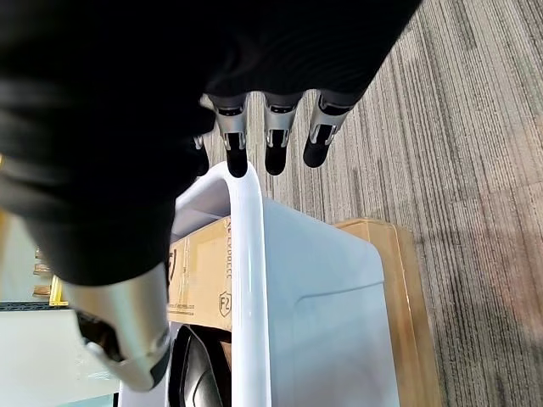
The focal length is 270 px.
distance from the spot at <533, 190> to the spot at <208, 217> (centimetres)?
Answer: 45.7
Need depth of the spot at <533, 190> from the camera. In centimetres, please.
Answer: 37.7
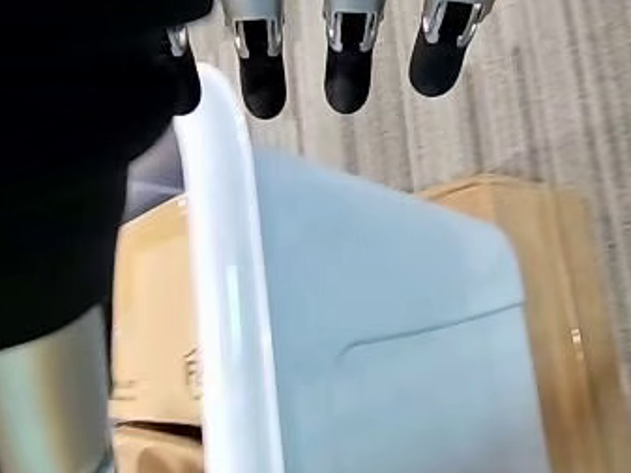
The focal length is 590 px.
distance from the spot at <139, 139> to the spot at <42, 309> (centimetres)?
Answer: 2.1
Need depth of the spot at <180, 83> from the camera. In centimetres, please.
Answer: 7.0
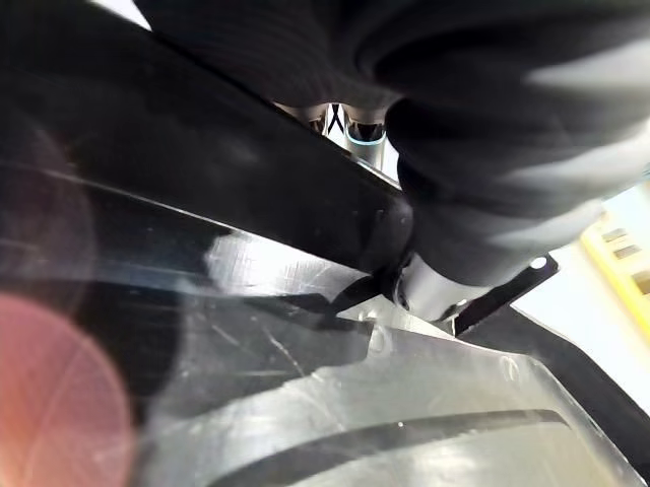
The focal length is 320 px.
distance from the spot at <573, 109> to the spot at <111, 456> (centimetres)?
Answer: 17.9
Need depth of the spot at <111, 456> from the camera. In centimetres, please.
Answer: 12.3
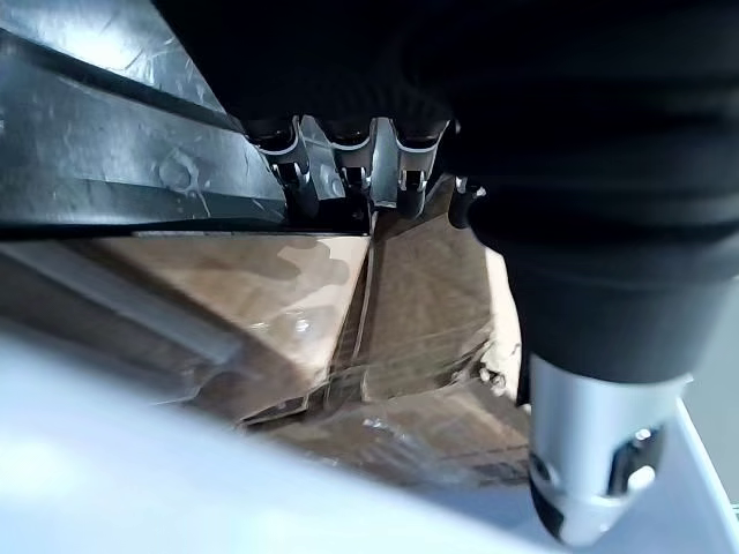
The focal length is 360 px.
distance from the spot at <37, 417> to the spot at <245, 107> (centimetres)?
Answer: 9.9
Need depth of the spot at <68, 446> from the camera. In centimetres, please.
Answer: 9.6
